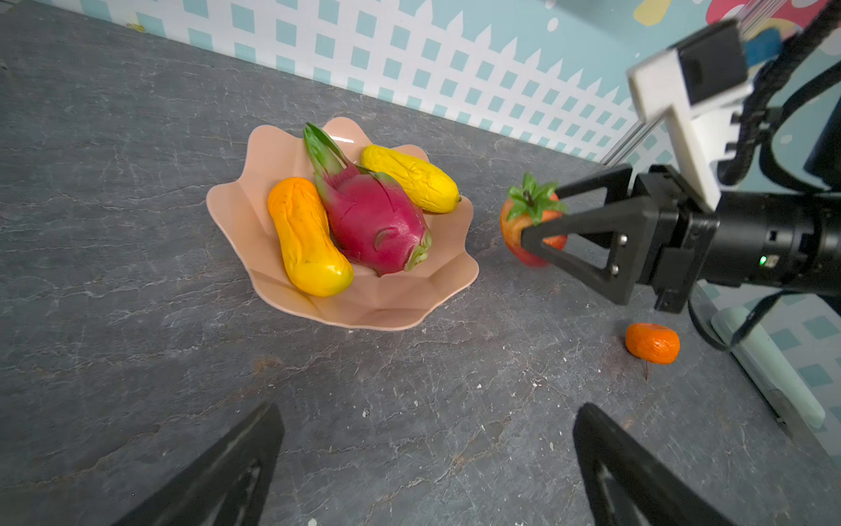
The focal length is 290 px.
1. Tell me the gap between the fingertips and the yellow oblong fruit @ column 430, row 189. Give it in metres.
0.259
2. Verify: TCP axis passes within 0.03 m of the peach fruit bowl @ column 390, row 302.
No.
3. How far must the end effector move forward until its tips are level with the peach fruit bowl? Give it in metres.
0.173
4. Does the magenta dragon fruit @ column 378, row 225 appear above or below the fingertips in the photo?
Above.
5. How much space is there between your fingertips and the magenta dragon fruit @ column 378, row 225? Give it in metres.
0.190
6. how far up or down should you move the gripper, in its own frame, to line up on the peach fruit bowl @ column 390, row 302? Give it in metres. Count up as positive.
-0.078
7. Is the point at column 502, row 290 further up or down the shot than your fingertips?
Up.
